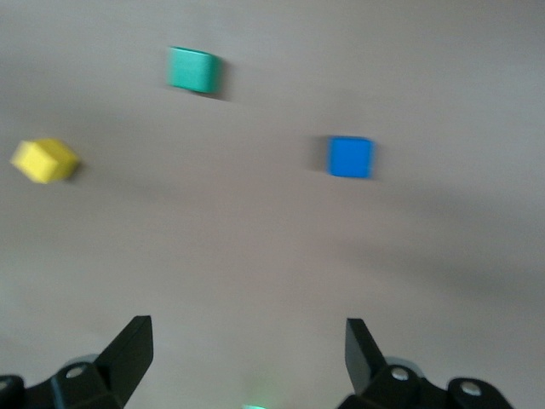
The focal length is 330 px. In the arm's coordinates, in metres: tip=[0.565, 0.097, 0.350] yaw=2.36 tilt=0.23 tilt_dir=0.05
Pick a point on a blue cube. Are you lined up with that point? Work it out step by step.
Blue cube: pixel (351, 153)
Spot straight below the gripper: (300, 180)
Error right in the picture ≈ 0.069 m
Error up in the picture ≈ 0.047 m
Picture right, in the arm's axes = (cos(yaw), sin(yaw)) = (cos(2.36), sin(2.36)) = (-0.710, 0.704)
Picture up, in the arm's axes = (-sin(yaw), cos(yaw)) = (-0.704, -0.710)
Move = error right · picture right + error up · picture up = 0.069 · (-0.710, 0.704) + 0.047 · (-0.704, -0.710) = (-0.082, 0.015) m
Goal = tip + move = (0.565, 0.097) + (-0.082, 0.015) = (0.483, 0.112) m
Distance to move = √((-0.082)² + 0.015²) = 0.083 m
Lined up (within 0.02 m)? 0.083 ≥ 0.02, so no
